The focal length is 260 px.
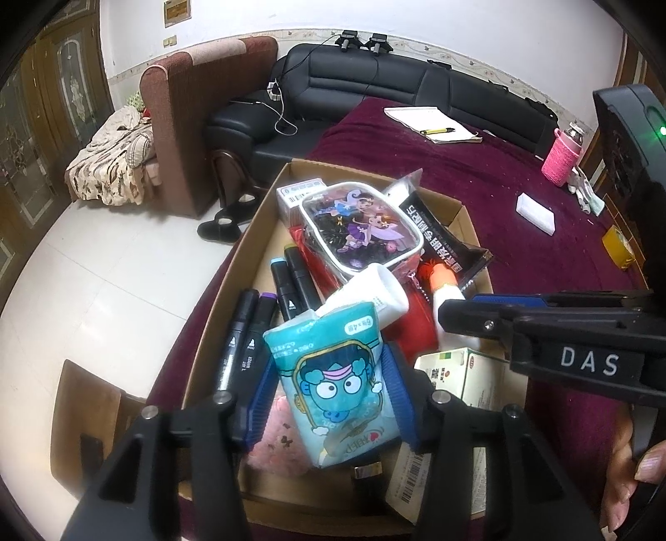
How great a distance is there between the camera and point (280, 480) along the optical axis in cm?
12.8

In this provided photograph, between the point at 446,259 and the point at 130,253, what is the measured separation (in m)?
1.631

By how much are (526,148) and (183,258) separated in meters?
2.107

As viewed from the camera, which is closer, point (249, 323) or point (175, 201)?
point (249, 323)

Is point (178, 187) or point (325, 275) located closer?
point (325, 275)

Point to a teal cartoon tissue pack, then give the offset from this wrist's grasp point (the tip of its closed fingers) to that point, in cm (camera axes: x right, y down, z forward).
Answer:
[337,375], offset (0.2, 0.5, -2.8)

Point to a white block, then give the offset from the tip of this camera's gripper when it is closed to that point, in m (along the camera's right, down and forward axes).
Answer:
(535, 212), offset (0.352, -0.151, 0.199)

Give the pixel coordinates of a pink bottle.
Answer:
[560,158]

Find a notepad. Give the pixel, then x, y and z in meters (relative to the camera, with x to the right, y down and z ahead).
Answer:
[429,125], at (0.223, -0.355, 0.480)

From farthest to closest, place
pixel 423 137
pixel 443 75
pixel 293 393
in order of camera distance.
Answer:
pixel 443 75 > pixel 423 137 > pixel 293 393

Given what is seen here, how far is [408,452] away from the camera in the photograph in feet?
0.394

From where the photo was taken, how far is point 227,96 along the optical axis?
102.4 cm

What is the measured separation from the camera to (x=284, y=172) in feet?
0.812

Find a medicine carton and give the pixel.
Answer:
(462, 371)

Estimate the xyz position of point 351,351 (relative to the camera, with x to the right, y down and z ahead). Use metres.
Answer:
(0.008, 0.030, 0.104)

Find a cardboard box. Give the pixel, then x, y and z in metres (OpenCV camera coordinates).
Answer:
(267, 233), at (-0.060, -0.043, 0.229)

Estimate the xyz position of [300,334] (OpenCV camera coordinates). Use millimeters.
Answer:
(-13, 22, 102)

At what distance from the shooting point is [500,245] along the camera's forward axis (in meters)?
0.286

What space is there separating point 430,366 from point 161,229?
1620 millimetres

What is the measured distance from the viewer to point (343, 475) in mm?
134

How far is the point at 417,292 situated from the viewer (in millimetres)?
184

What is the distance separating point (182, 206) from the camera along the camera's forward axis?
4.094ft

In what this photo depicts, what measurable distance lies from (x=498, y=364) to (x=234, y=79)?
1.561 m
